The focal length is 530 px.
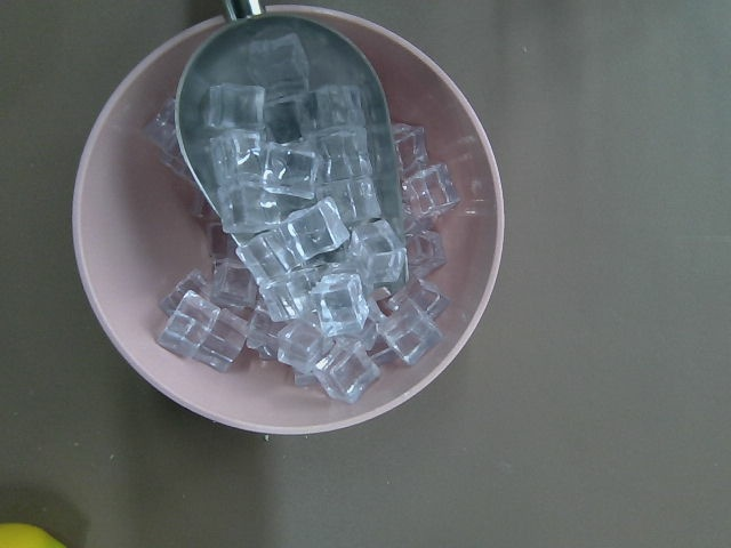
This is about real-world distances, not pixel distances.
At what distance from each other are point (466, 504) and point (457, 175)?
218 millimetres

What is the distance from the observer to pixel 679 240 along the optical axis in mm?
359

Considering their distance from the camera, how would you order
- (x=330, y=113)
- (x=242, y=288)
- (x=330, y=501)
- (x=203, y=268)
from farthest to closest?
1. (x=330, y=501)
2. (x=203, y=268)
3. (x=242, y=288)
4. (x=330, y=113)

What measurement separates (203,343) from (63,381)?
0.127 m

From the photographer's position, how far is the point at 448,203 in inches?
11.59

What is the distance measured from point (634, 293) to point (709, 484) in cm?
14.3

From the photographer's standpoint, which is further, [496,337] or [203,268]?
[496,337]

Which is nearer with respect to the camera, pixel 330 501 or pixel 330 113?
pixel 330 113

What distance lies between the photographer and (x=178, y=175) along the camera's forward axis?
11.85 inches

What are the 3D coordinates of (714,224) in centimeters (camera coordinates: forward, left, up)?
(36.0, -23.7, 3.3)

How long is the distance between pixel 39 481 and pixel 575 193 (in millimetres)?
397

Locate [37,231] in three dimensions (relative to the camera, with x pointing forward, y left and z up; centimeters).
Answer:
(33.6, 21.0, 2.6)

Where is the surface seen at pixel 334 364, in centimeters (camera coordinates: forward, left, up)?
(26.7, 1.7, -4.7)

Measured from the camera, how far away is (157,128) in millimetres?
273

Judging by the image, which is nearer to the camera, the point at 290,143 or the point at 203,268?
the point at 290,143

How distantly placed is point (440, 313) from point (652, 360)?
0.176 metres

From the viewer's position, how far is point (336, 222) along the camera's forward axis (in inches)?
10.15

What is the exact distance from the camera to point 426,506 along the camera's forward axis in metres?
0.351

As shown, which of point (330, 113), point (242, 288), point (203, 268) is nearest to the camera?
point (330, 113)

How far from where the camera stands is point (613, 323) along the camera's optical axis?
357 millimetres

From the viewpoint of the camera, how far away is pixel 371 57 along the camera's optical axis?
26.6 cm

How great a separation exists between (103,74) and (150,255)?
136mm

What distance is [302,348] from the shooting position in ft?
0.871
